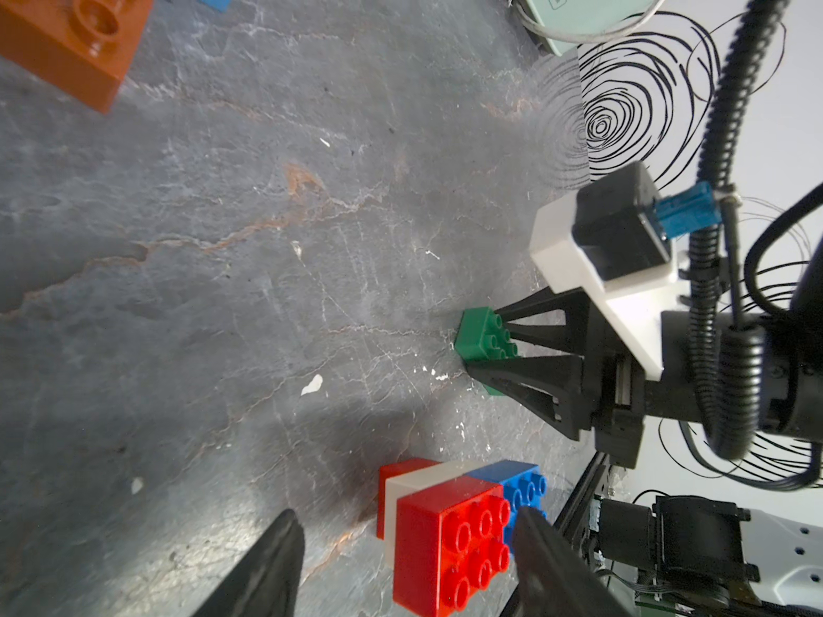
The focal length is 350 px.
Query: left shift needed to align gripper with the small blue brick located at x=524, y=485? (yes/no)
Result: No.
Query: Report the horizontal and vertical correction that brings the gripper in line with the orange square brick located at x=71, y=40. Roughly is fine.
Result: 8 cm left and 11 cm up.
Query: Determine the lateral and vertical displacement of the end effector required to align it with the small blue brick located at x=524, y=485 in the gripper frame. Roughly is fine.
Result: 6 cm right and 5 cm down.
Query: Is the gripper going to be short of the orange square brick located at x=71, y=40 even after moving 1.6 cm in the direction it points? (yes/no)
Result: Yes.
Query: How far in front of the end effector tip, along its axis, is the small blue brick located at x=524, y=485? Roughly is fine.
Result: 5 cm.
